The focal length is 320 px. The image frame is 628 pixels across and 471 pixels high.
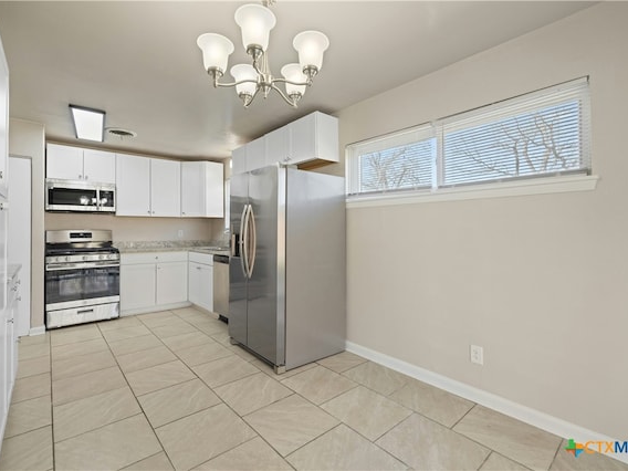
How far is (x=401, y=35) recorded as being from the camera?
6.82ft

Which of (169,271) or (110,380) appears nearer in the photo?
(110,380)

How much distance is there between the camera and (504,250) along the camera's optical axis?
218 cm

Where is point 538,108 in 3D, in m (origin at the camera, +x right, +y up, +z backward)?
(1.43, 0.80, -2.08)

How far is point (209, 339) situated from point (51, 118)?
300cm

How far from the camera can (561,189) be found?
1936 millimetres

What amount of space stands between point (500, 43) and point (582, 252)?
1.45m

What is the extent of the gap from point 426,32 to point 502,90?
0.66 meters

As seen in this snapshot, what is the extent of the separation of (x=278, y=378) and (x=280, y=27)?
254cm

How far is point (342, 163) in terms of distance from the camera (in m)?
3.30

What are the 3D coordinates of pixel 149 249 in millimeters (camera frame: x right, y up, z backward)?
(-2667, -227, -5104)

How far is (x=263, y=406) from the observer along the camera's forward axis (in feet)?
7.18

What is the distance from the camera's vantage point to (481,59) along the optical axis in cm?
229

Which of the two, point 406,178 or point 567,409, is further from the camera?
point 406,178

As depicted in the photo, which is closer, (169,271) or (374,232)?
(374,232)

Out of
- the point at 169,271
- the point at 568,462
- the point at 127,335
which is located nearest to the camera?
the point at 568,462

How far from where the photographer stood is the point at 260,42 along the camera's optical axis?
1.39 metres

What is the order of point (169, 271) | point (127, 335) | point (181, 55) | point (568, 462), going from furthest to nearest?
1. point (169, 271)
2. point (127, 335)
3. point (181, 55)
4. point (568, 462)

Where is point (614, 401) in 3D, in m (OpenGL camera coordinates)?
(1.62, -0.90, -1.78)

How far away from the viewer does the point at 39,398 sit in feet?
7.31

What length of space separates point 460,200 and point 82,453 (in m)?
2.83

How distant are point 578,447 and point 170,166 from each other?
5.39 meters

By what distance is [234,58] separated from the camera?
2.32m
